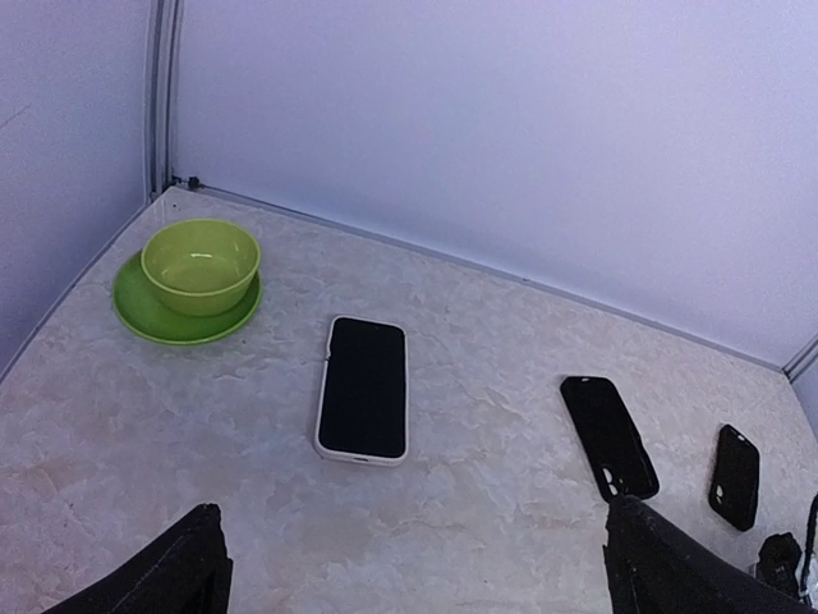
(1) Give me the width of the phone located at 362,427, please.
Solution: 73 millimetres
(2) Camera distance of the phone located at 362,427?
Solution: 354 millimetres
